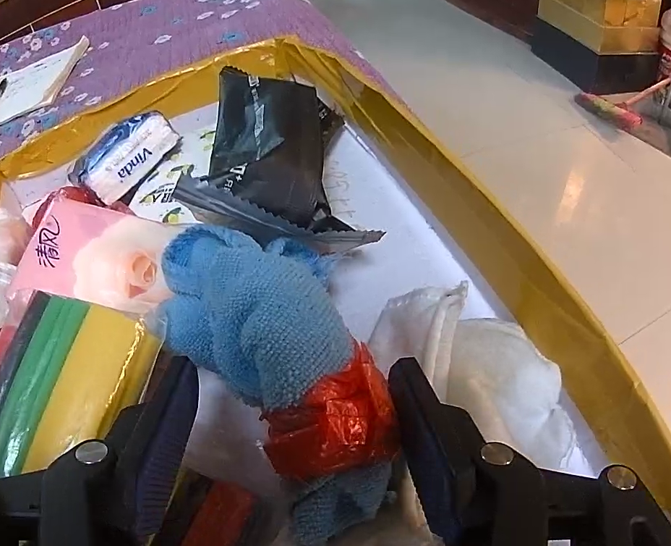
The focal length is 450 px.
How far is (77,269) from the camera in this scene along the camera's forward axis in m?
0.145

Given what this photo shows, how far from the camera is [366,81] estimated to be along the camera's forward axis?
20.2cm

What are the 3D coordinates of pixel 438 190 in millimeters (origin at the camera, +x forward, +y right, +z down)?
(175, 42, -33)

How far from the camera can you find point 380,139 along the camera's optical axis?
0.211 m

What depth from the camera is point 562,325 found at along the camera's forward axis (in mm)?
122

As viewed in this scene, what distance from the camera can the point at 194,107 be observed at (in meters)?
0.267

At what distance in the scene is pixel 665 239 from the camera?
1122mm

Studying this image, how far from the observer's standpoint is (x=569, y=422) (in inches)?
4.52

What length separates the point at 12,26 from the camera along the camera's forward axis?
0.851 metres

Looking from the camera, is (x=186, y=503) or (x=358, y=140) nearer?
(x=186, y=503)

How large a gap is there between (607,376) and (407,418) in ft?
0.199

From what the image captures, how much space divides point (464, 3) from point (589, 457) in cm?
286.4

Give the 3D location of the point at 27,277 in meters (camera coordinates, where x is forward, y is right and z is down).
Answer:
(0.138, -0.115, 0.003)

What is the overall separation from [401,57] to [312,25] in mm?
1746

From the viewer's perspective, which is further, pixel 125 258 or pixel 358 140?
pixel 358 140

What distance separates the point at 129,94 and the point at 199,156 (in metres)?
0.094

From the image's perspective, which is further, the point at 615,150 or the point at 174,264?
the point at 615,150

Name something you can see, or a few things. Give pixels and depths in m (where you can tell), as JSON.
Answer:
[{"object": "pink tissue pack", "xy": [64, 250], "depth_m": 0.146}, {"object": "red band", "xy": [332, 423]}, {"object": "black pouch", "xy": [269, 140], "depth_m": 0.167}, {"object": "gold-rimmed tray", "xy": [514, 270], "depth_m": 0.140}, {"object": "Vinda tissue pack", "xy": [131, 155], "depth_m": 0.197}]
